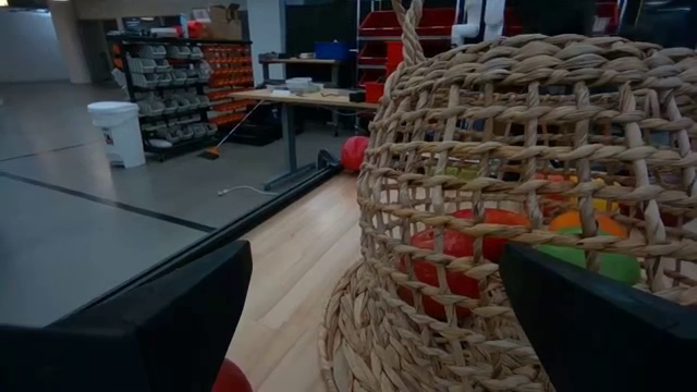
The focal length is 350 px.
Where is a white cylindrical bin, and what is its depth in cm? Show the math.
Position in the image: (114, 114)
Opposite edges: (111, 101), (120, 165)
Apparent span = √((120 − 111)² + (165 − 101)²) = 65 px
Real span ≈ 53.0 cm
Distance from the camera = focal length × real span / apparent span = 350 × 53.0 / 65 = 285.4 cm
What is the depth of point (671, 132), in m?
0.137
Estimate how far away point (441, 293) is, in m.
0.169
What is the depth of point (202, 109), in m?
3.610
